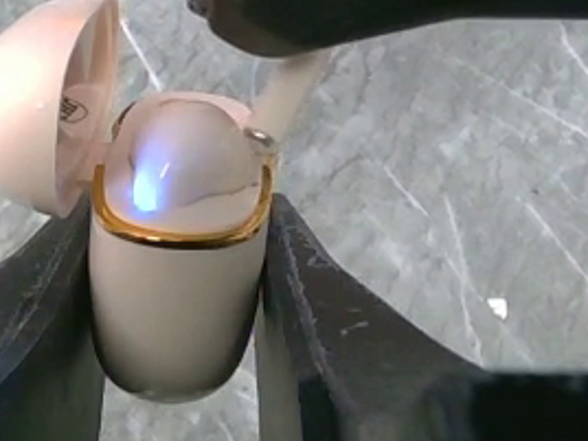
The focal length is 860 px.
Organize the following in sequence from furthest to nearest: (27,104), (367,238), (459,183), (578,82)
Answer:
1. (578,82)
2. (459,183)
3. (367,238)
4. (27,104)

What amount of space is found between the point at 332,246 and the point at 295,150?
51 mm

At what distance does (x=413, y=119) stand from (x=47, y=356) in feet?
1.146

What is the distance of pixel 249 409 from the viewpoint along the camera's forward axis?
1.100 feet

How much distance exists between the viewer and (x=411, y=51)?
1.466ft

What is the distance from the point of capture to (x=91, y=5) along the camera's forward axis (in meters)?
0.111

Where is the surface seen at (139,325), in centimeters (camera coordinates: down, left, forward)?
(1.2, 1.8, 10.2)

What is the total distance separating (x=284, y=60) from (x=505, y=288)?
0.288m

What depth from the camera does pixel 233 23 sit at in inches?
3.90

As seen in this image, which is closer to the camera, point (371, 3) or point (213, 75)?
point (371, 3)

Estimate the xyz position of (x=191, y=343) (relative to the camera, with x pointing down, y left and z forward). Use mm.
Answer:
(14, 12, 104)

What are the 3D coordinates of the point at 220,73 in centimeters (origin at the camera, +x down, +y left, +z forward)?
(-7.2, 3.6, 41.3)

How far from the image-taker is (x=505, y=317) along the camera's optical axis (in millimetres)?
380

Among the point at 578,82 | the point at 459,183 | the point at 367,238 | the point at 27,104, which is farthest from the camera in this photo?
the point at 578,82

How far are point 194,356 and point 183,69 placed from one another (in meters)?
0.320

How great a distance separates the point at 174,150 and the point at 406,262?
0.287 metres

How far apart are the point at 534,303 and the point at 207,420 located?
15.2 centimetres

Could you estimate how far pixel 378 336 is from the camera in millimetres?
88

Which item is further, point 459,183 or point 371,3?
point 459,183

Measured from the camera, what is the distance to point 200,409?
1.086ft

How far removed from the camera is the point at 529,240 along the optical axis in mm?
402

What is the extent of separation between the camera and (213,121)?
0.356 ft

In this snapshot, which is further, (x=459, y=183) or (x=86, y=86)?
(x=459, y=183)
